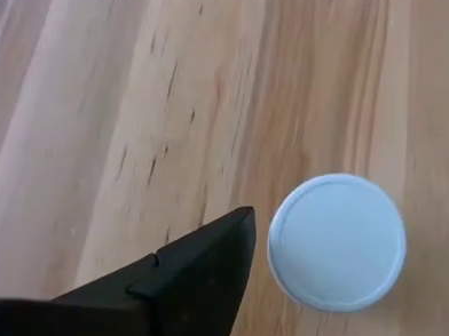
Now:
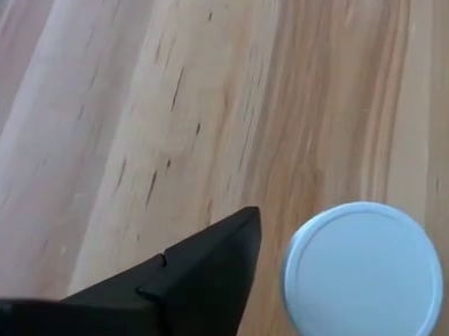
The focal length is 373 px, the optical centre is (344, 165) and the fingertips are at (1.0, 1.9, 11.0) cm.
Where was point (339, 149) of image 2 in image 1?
[324, 132]
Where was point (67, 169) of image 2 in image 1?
[71, 158]
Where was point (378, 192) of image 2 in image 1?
[360, 171]
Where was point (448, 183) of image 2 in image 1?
[425, 162]
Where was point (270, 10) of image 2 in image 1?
[257, 5]
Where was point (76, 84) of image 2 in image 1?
[76, 78]
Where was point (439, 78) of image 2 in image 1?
[416, 65]
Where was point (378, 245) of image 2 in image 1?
[351, 210]
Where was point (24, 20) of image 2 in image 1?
[25, 19]
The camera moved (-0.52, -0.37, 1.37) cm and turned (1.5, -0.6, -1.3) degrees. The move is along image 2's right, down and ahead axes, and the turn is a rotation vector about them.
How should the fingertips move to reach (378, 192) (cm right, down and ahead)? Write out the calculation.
Same point in image 1: (360, 171)
Lens distortion: small, but the shift is too small to rely on once the turn is undone
Depth by eye: about 15.9 cm
Right of the camera = (x - centre x) * depth / focal length = (378 - 344) * 15.9 / 373 = 1.4 cm
Down from the camera = (y - centre y) * depth / focal length = (192 - 165) * 15.9 / 373 = 1.2 cm
Offset = (right, down, depth) - fingertips = (1.4, 1.2, 15.9) - (1.0, 1.9, 11.0) = (0.4, -0.7, 4.9) cm
Would closing now pinch that exact spot? no
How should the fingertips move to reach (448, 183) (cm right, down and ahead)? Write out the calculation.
Same point in image 1: (425, 162)
Lens distortion: small
Without the rotation = (425, 162) rotated by (-1.5, 0.6, 1.3) degrees = (429, 174)
Shift in x = 429 - 448 = -19 px
Pixels from centre = 429 - 344 = 85 px
Depth = (focal length * move right - pixels from centre * move ahead) / shift = (373 * (-0.52) - 85 * 1.37) / (-19) = (-193.96 - 116.45) / (-19) = -310.41 / (-19) = 16.3 cm
Right of the camera = (x - centre x) * depth / focal length = (448 - 344) * 16.3 / 373 = 4.5 cm
Down from the camera = (y - centre y) * depth / focal length = (183 - 165) * 16.3 / 373 = 0.8 cm
Offset = (right, down, depth) - fingertips = (4.5, 0.8, 16.3) - (1.0, 1.9, 11.0) = (3.5, -1.1, 5.3) cm
Would closing now pinch that exact spot? no
